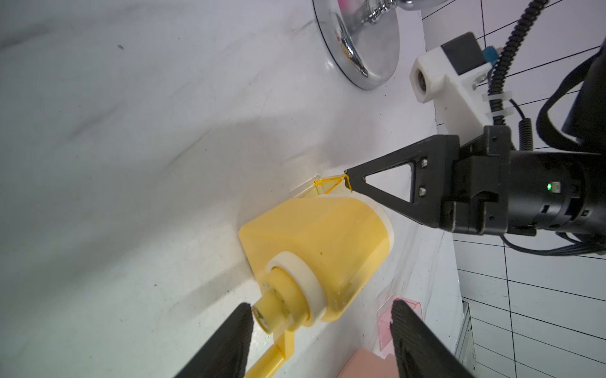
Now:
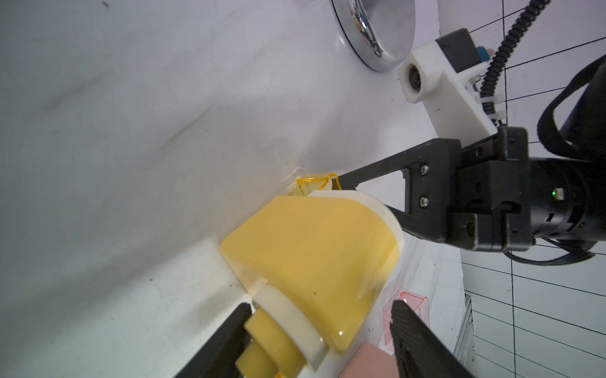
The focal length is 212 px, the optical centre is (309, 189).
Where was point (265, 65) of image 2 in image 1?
[259, 90]
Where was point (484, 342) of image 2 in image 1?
[485, 350]
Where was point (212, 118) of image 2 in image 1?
[212, 138]
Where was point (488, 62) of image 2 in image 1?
moved
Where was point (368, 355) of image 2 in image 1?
[363, 359]
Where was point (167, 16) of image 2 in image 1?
[172, 53]
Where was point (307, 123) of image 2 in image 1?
[298, 139]
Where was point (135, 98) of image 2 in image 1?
[145, 124]
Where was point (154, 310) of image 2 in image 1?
[158, 312]
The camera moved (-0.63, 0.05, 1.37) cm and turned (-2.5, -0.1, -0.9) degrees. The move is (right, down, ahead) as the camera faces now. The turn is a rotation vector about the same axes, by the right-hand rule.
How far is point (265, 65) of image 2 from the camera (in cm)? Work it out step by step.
In image 1: (259, 90)
Lens distortion: small, but non-square pixels can throw off triangulation
Estimated depth ≈ 14.6 cm
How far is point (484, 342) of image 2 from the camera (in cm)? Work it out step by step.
In image 1: (485, 350)
Lens distortion: small, but non-square pixels can throw off triangulation
Estimated depth ≈ 56.3 cm
